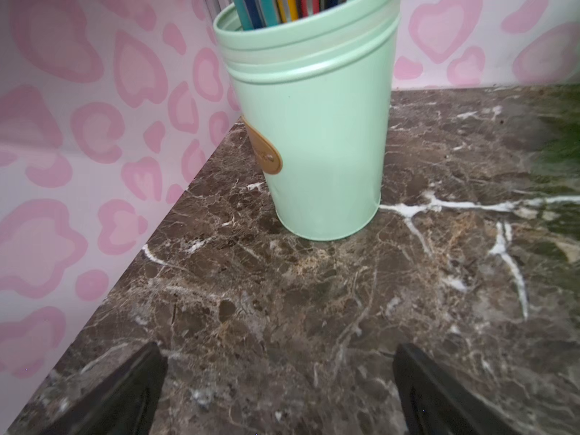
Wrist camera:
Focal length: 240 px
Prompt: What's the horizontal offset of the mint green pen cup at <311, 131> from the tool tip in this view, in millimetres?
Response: I'd say 18 millimetres right.

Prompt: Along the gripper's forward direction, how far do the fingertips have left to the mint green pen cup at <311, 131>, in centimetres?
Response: The mint green pen cup at <311, 131>: 8.5 centimetres.

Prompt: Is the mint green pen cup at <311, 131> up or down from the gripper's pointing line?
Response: It's up in the gripper's frame.

